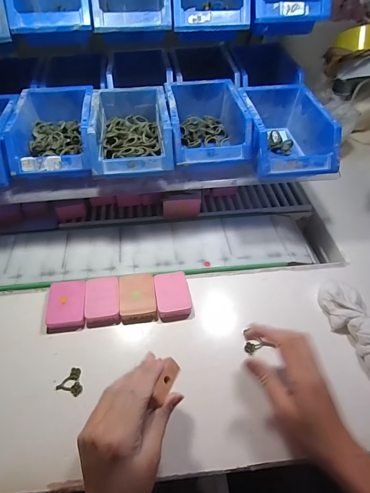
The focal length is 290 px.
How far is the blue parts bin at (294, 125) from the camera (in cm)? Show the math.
Edges: (253, 132), (341, 132)
True span: about 14.7 cm
Span in pixels = 341 - 253 = 88 px
Depth = focal length * true span / span in pixels = 290 * 14.7 / 88 = 48.4 cm
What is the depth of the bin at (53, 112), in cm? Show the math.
Edges: (49, 87), (49, 177)
True span: about 15.1 cm
Span in pixels = 177 - 87 = 90 px
Depth = focal length * true span / span in pixels = 290 * 15.1 / 90 = 48.7 cm
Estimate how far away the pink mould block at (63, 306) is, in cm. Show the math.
Edges: (65, 281), (65, 331)
True span: about 7.5 cm
Span in pixels = 331 - 281 = 50 px
Depth = focal length * true span / span in pixels = 290 * 7.5 / 50 = 43.5 cm
